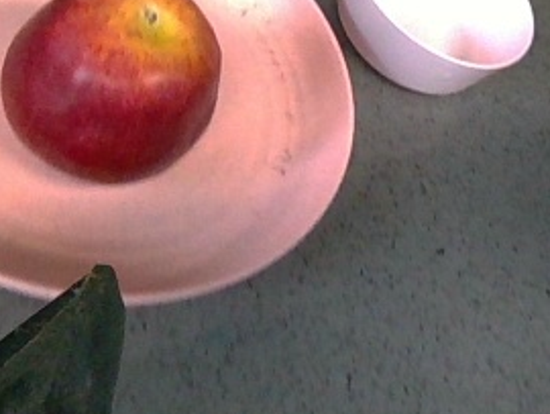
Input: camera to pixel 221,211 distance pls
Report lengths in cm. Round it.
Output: 36 cm
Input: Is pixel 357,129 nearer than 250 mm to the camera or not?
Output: no
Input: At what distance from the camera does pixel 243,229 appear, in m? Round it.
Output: 0.35 m
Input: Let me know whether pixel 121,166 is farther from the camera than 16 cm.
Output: yes
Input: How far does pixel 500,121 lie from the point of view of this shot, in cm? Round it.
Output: 46 cm
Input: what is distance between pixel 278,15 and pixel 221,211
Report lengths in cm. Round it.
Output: 12 cm
